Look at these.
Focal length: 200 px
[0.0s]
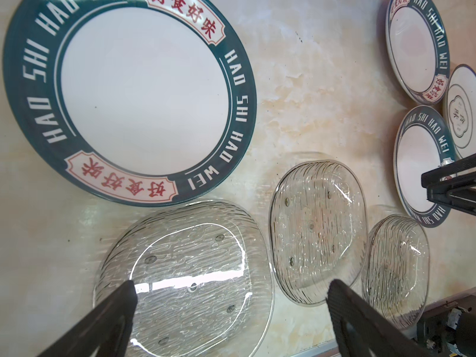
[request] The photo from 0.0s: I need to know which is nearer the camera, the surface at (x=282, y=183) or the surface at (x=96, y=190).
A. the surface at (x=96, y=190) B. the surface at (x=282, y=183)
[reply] A
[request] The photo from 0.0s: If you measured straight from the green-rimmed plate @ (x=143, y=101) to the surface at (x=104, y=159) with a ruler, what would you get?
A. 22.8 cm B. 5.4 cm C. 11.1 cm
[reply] B
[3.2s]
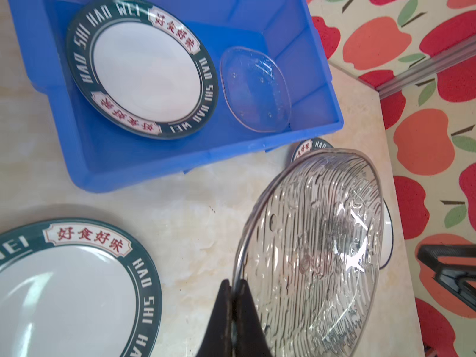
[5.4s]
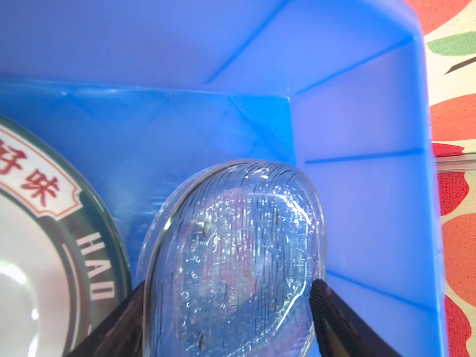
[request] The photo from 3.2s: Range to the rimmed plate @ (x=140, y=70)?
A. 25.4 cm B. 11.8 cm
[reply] A
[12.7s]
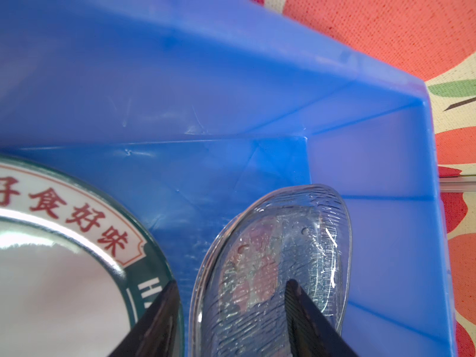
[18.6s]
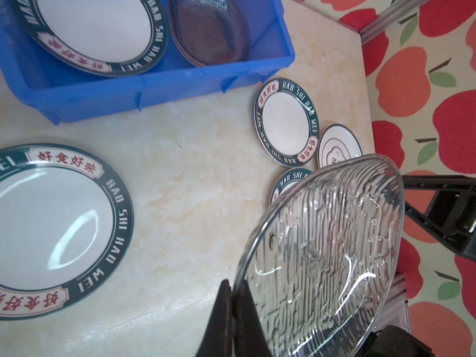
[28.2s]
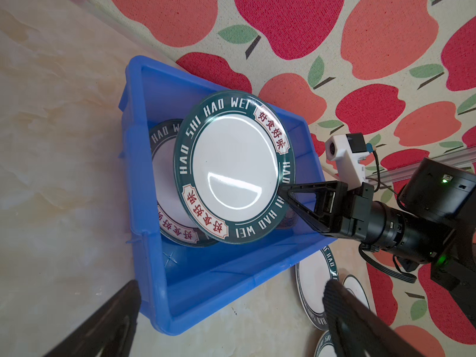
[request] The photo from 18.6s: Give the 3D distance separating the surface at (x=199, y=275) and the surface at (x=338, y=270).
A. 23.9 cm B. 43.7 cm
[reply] A
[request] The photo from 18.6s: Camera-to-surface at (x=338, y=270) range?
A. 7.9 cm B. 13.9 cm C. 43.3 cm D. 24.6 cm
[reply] B
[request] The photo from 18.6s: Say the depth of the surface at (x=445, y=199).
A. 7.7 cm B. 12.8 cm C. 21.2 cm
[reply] C
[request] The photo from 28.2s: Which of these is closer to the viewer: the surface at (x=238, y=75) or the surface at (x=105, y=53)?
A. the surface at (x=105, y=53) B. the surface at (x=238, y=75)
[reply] A
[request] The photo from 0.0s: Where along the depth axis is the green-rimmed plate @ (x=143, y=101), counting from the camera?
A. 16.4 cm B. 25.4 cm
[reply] A
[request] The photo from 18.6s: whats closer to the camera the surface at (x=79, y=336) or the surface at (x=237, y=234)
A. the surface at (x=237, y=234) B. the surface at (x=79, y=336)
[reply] B
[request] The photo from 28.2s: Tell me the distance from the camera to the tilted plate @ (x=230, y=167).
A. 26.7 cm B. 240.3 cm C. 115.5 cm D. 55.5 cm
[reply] A
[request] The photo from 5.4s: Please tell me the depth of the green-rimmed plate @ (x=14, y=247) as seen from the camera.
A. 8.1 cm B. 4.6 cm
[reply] A
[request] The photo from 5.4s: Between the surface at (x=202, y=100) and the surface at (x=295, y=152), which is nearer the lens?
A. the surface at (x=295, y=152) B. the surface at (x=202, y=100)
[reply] B
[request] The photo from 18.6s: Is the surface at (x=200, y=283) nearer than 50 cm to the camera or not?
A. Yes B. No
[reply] A
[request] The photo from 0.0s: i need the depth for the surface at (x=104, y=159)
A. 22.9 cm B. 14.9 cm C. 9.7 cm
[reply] B
